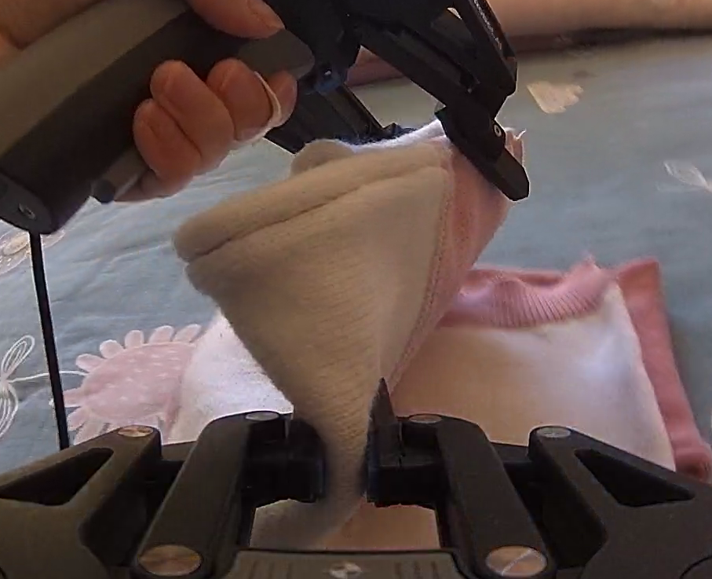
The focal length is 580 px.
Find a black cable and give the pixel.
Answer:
(46, 322)

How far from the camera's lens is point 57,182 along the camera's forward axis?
0.400 feet

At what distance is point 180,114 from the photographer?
0.463 feet

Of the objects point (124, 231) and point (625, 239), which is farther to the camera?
point (124, 231)

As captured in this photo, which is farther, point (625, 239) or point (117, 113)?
point (625, 239)

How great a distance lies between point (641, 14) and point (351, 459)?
1011mm

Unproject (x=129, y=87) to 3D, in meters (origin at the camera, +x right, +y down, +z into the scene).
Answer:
(-0.057, -0.050, 0.133)

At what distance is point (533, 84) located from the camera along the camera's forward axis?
74.3 centimetres

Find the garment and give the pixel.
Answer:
(570, 353)

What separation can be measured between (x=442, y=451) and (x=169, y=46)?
12.2 centimetres

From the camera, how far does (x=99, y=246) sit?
0.623m

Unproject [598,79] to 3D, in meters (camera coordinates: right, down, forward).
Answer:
(0.329, -0.279, 0.708)

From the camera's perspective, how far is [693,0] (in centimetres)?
79.3

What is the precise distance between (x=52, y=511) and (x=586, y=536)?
0.217ft

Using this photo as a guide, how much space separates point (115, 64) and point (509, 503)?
0.130 m

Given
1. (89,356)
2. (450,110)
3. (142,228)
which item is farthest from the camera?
(142,228)

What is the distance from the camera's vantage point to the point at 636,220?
390 mm

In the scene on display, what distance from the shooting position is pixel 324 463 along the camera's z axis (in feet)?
0.331

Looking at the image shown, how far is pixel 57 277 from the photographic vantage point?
573mm
